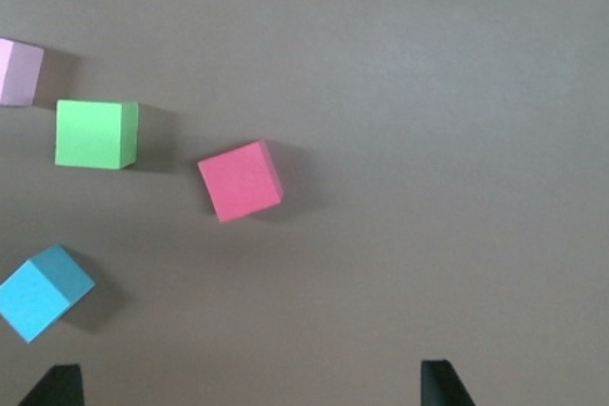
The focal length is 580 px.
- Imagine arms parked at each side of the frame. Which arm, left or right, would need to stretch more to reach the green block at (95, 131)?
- Right
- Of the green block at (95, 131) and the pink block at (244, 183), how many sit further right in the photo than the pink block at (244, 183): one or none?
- None
